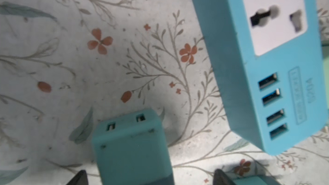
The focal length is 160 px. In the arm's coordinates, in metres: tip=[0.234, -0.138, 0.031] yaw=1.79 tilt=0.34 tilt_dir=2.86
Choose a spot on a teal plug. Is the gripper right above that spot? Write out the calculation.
Teal plug: pixel (132, 162)
Spot straight below the gripper: (148, 180)
Error right in the image ~ -0.010 m
Error up in the image ~ 0.014 m
Image right, in the arm's axes = (cos(yaw), sin(yaw)) = (cos(1.79), sin(1.79)) = (-0.217, 0.976)
Image up, in the arm's axes = (-sin(yaw), cos(yaw)) = (-0.976, -0.217)
Move = error right * image right + error up * image up = -0.010 * (-0.217, 0.976) + 0.014 * (-0.976, -0.217) = (-0.011, -0.013) m
Goal = tip + move = (0.234, -0.138) + (-0.011, -0.013) = (0.223, -0.151) m
Distance to move = sqrt((-0.011)**2 + (-0.013)**2) = 0.017 m
Lined up (within 0.02 m)? 0.017 < 0.02, so yes
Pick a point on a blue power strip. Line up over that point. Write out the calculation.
Blue power strip: pixel (264, 47)
Spot straight below the gripper: (148, 180)
Error right in the image ~ 0.059 m
Error up in the image ~ 0.073 m
Image right, in the arm's axes = (cos(yaw), sin(yaw)) = (cos(1.79), sin(1.79)) = (-0.217, 0.976)
Image up, in the arm's axes = (-sin(yaw), cos(yaw)) = (-0.976, -0.217)
Move = error right * image right + error up * image up = 0.059 * (-0.217, 0.976) + 0.073 * (-0.976, -0.217) = (-0.084, 0.042) m
Goal = tip + move = (0.234, -0.138) + (-0.084, 0.042) = (0.150, -0.096) m
Distance to move = sqrt((-0.084)**2 + 0.042**2) = 0.094 m
Lined up before the move (within 0.02 m)? 0.094 >= 0.02, so no
